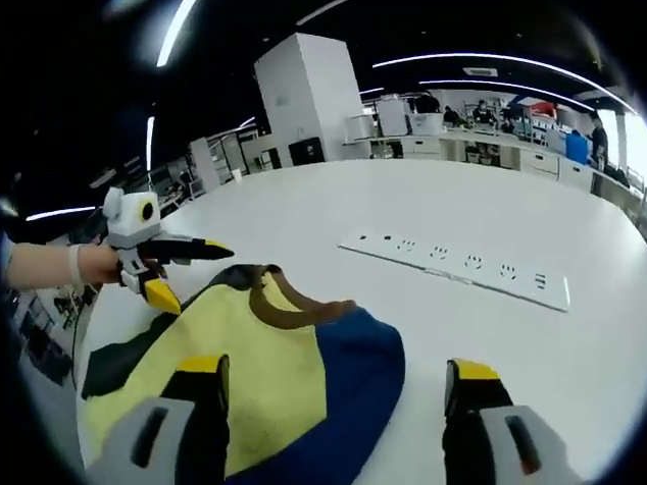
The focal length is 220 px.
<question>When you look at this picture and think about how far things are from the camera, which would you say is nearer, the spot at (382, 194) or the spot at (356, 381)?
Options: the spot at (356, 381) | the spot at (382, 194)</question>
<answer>the spot at (356, 381)</answer>
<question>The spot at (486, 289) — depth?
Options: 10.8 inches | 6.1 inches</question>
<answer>6.1 inches</answer>
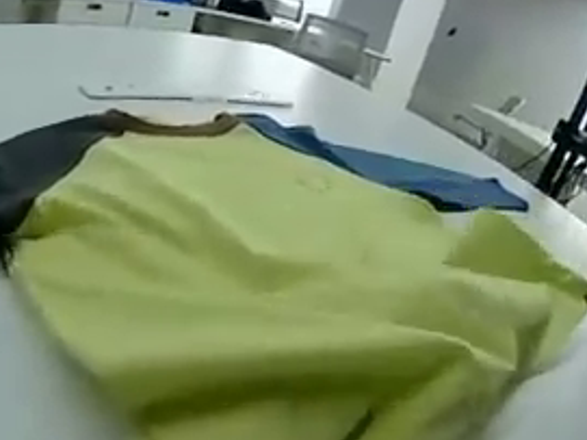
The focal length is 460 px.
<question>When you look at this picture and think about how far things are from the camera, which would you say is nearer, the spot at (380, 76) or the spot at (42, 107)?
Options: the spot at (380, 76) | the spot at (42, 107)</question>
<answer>the spot at (42, 107)</answer>
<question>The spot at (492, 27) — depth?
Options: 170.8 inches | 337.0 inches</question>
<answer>170.8 inches</answer>
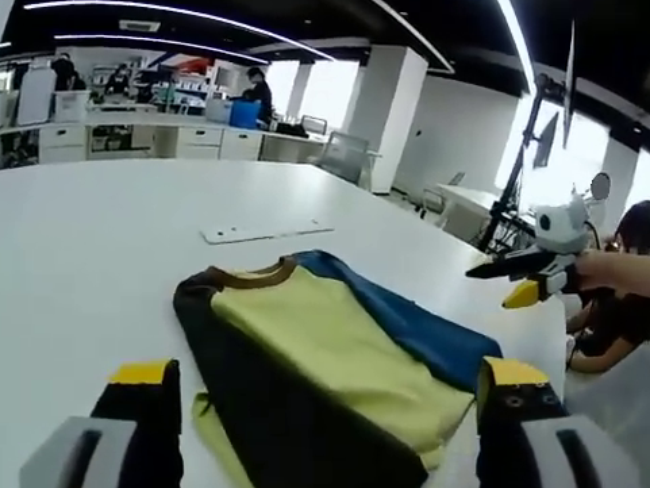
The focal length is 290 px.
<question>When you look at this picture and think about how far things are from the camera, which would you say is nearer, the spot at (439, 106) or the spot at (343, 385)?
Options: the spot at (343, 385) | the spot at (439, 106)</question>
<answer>the spot at (343, 385)</answer>
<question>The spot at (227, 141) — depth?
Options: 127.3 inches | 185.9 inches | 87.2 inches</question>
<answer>87.2 inches</answer>
